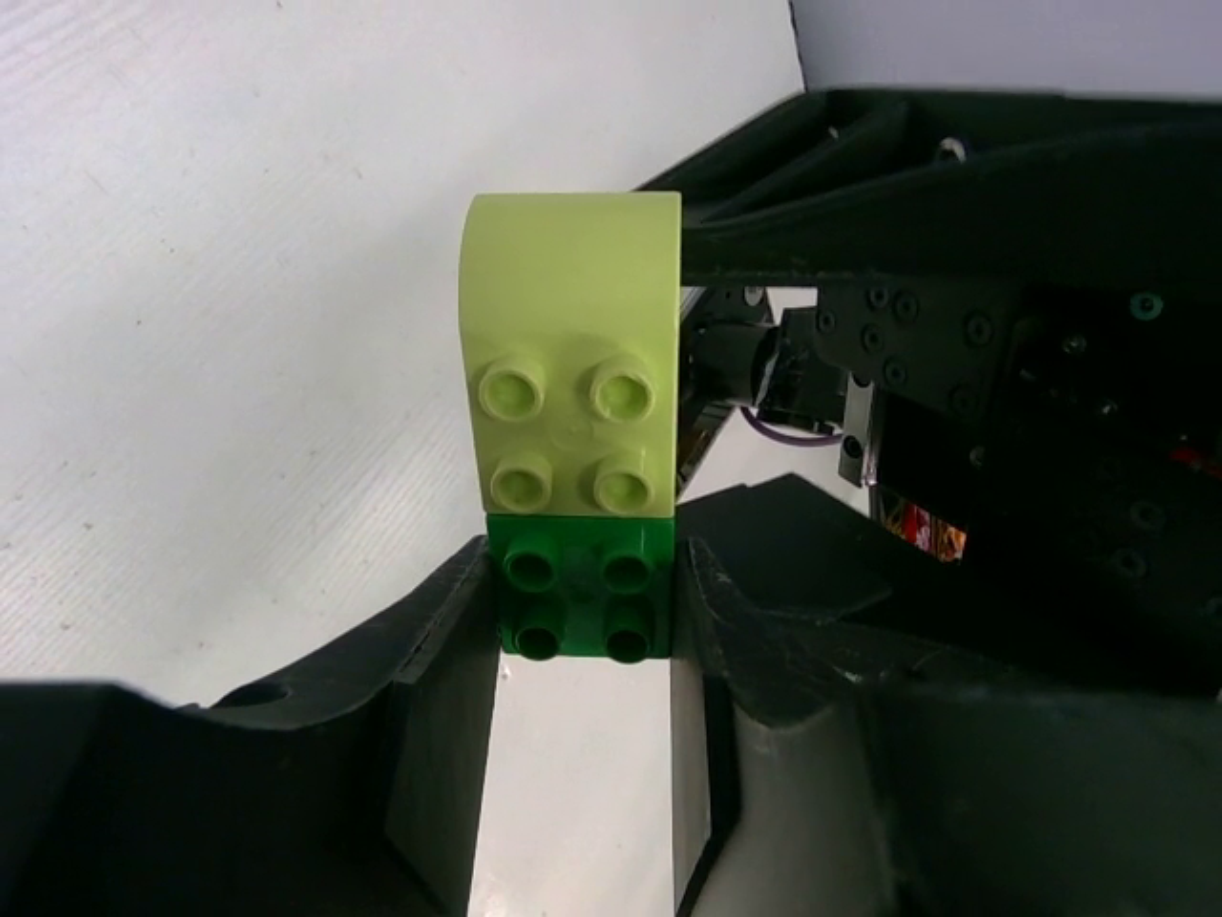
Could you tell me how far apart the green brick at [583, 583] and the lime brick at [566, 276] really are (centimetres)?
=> Close to 5.3 centimetres.
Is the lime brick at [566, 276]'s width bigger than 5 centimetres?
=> no
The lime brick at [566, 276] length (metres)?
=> Looks like 0.049 metres.
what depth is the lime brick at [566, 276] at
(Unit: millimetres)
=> I'd estimate 105 millimetres.
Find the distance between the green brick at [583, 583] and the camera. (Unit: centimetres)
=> I'd estimate 12.9 centimetres.
